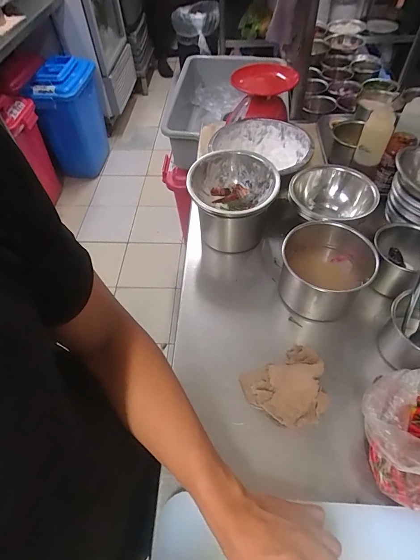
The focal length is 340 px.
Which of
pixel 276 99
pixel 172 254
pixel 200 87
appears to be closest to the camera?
pixel 276 99

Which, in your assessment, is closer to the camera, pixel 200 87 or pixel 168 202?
pixel 200 87

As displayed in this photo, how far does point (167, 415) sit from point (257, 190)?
49.6 centimetres

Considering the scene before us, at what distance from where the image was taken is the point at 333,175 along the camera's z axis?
71.8cm

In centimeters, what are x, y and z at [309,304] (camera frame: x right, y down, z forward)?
(16.8, 4.2, 56.7)

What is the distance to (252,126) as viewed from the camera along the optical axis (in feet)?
2.82

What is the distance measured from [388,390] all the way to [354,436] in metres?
0.10

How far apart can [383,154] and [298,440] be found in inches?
23.49

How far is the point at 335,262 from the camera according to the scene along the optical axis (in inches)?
24.99

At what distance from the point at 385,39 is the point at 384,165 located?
2162 millimetres

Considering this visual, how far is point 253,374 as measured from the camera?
532 millimetres

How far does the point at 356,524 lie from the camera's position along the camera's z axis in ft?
1.31

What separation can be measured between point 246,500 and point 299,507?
0.07 m

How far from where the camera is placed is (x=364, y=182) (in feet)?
2.30

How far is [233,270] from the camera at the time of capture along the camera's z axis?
2.301ft

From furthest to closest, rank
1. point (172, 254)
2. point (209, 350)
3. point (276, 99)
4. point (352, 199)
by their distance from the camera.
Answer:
point (172, 254) > point (276, 99) > point (352, 199) > point (209, 350)

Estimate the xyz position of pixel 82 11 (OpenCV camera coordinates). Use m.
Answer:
(-0.745, -1.575, 1.969)

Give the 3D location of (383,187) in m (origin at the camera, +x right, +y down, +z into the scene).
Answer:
(0.395, -0.211, 0.767)

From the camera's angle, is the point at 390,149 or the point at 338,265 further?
the point at 390,149

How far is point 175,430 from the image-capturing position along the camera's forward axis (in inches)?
14.49

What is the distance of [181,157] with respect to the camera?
118.8 cm

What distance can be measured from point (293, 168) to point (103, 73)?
7.116 ft

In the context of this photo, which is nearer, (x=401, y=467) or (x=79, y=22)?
(x=401, y=467)
